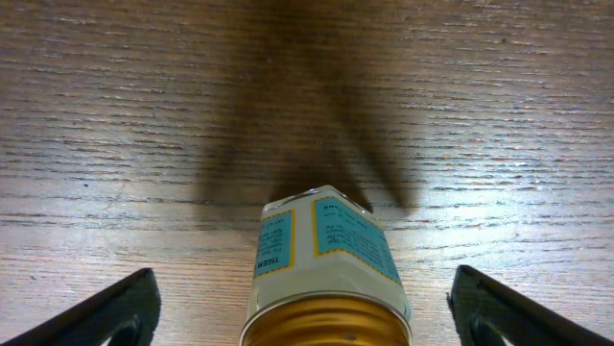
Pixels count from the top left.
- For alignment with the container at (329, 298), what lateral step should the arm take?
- 0.5 cm right
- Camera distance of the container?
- Around 6.3 cm
